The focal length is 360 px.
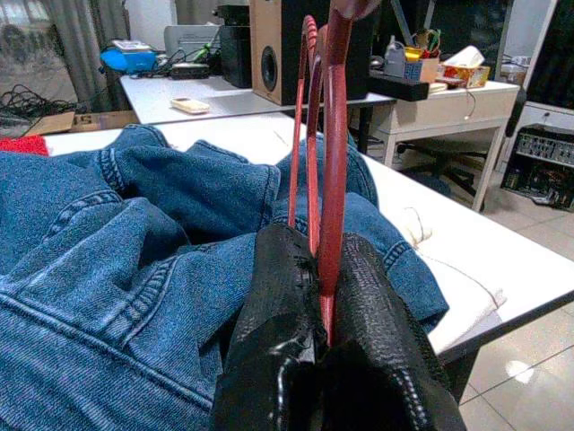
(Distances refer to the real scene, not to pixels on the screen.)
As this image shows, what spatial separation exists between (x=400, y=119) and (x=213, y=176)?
0.936 metres

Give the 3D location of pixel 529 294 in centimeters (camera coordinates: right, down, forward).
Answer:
(19.9, 6.5, 29.5)

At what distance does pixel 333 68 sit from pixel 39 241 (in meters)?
0.156

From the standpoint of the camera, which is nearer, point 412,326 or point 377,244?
point 412,326

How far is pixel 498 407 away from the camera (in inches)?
38.46

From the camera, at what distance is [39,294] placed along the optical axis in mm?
123

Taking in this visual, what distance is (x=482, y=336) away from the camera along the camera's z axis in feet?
0.834

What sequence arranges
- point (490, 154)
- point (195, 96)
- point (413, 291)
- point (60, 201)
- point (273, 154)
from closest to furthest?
point (60, 201) < point (413, 291) < point (273, 154) < point (195, 96) < point (490, 154)

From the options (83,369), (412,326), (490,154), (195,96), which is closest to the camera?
(412,326)

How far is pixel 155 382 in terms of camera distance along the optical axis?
0.401ft

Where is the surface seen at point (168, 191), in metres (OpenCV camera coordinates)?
(-0.076, -0.014, 0.241)

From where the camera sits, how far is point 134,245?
0.525ft

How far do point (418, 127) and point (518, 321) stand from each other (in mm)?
913

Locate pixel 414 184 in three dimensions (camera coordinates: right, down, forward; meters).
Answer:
(0.178, -0.040, 0.496)

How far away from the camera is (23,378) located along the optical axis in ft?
0.374

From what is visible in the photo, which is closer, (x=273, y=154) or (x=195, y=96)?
(x=273, y=154)

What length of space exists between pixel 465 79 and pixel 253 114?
72.2cm

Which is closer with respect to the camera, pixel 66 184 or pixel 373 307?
pixel 373 307

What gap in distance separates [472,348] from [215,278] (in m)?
0.190

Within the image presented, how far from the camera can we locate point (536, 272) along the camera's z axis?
321 millimetres

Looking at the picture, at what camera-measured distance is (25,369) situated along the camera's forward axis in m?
0.114

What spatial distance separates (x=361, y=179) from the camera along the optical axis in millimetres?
328

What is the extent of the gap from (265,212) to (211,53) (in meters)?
1.334
